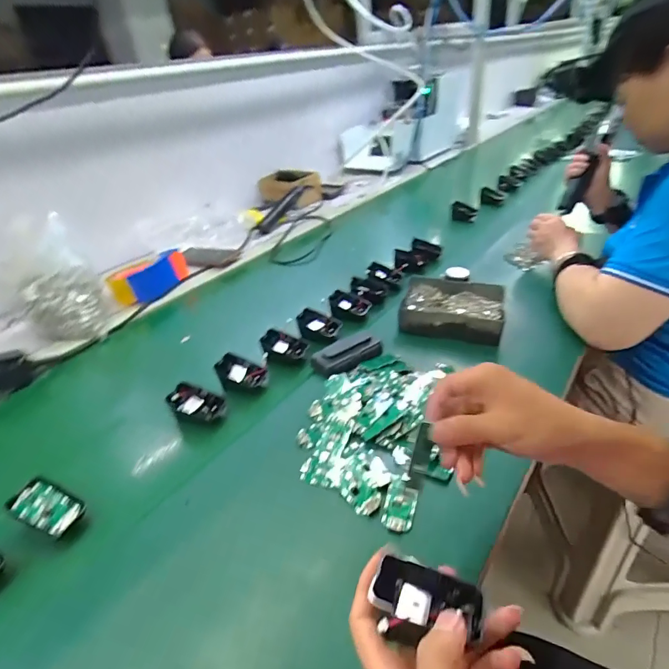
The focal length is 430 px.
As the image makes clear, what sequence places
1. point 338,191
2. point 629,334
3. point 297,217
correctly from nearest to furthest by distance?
point 629,334, point 297,217, point 338,191

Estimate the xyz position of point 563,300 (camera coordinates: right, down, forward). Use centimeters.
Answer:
(34.9, -5.2, 65.2)

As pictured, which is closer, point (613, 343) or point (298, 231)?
point (613, 343)

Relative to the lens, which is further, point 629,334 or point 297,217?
point 297,217

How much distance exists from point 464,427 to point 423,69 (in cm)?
162.2

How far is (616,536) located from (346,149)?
1.543m

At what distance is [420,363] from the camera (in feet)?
2.239

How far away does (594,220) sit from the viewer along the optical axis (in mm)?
877

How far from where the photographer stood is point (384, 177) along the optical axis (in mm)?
1548

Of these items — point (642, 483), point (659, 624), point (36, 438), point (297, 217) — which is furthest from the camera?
point (297, 217)

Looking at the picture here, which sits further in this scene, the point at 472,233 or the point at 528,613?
the point at 472,233

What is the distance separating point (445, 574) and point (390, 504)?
0.141m

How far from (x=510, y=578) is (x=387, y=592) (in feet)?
2.996

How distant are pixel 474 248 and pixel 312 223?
50.4 cm

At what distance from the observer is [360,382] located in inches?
22.54

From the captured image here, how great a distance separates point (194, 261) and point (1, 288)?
379mm

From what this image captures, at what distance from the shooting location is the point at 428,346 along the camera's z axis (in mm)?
677

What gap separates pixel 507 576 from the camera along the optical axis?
1.015 metres

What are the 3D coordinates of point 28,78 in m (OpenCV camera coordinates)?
(-0.609, -0.510, 0.860)

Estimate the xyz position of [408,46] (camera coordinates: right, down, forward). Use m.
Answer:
(0.279, -1.079, 1.614)

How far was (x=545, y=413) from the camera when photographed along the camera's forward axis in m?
0.338

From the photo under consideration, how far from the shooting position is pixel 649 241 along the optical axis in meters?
0.567

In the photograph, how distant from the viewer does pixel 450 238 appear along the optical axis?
1274 millimetres
